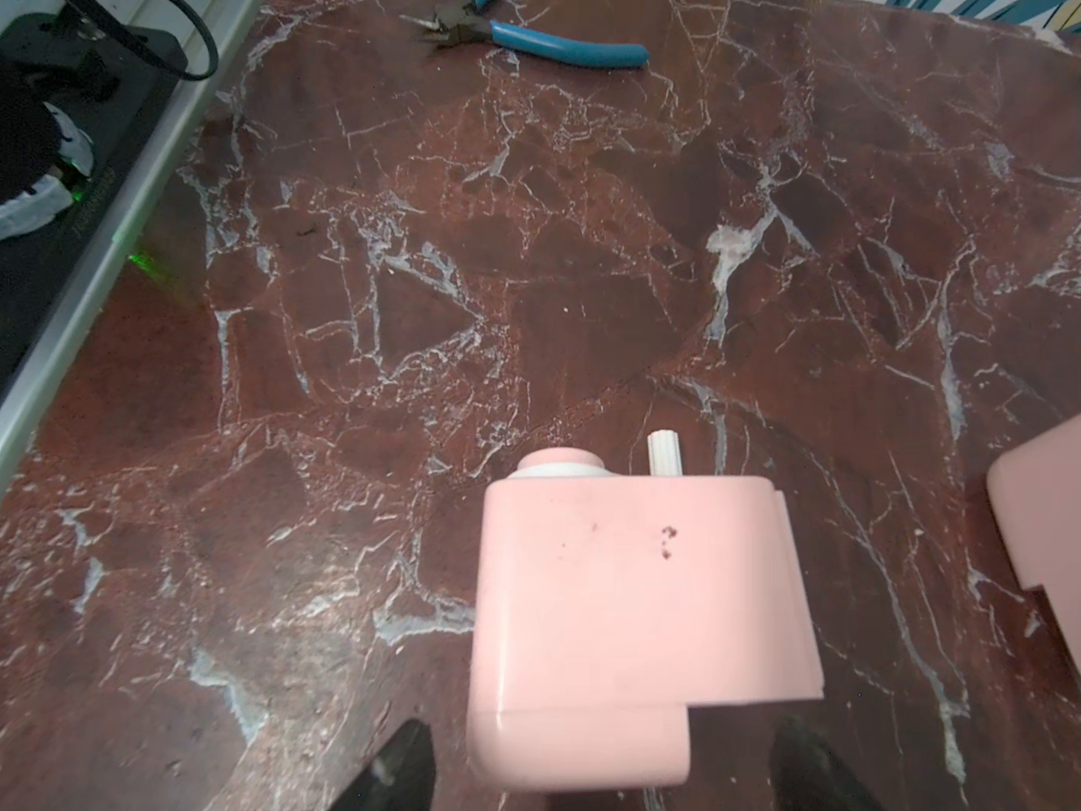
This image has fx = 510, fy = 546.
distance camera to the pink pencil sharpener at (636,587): 12 cm
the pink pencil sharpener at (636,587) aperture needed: 8 cm
